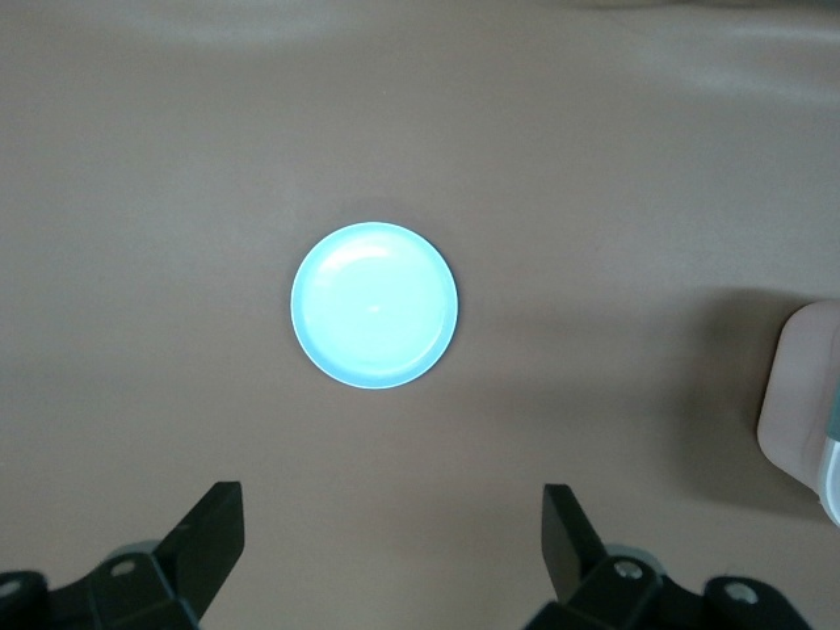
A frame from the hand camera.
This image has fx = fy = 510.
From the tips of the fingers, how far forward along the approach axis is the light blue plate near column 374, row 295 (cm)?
41.8 centimetres

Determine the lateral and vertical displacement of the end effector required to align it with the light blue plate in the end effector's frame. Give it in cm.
4.6 centimetres to the left, 5.4 centimetres up

